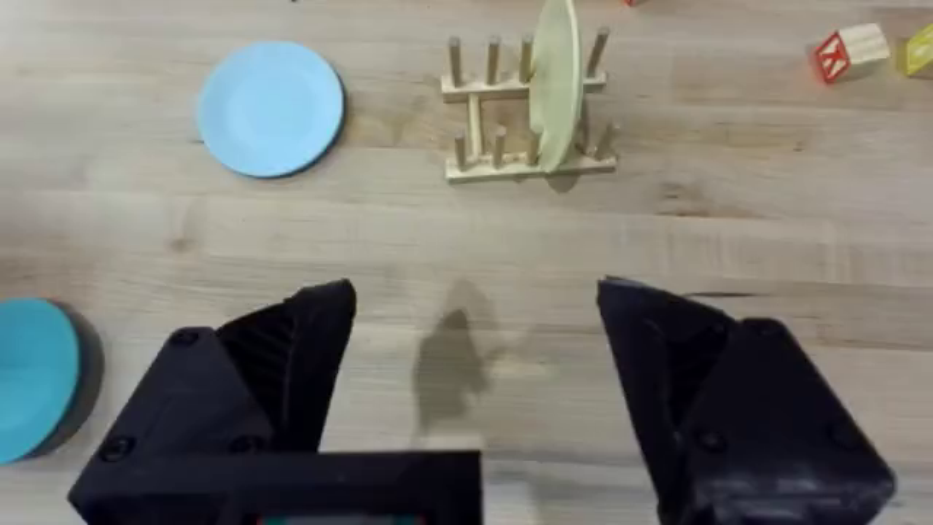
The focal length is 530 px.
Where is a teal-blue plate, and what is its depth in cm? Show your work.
Pixel: (29, 378)
Edge pixels: (40, 299), (40, 445)
Apparent span = 445 - 299 = 146 px
Physical span ≈ 10.4 cm
Depth = focal length * physical span / apparent span = 530 * 10.4 / 146 = 37.8 cm
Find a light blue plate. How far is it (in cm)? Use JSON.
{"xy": [273, 105], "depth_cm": 42.2}
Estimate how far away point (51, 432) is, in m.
0.373
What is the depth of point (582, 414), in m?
0.372
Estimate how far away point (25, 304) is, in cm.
39.3
